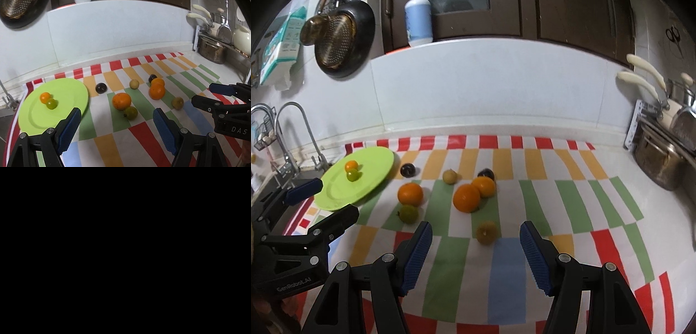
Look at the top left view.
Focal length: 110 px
Operator: Is it the greenish round fruit at (130,112) or the small orange fruit at (45,97) that's farther from the camera?
Robot: The small orange fruit is deeper.
Operator: For a two-finger grasp, how wide is the greenish round fruit at (130,112)? Answer in cm. No need to be exact.
Robot: Best guess: 3cm.
Operator: Compute the norm of the vector from the greenish round fruit at (130,112) to the round lime-green plastic plate at (30,119). Answer in cm. No need to be exact.
Robot: Estimated: 25cm.
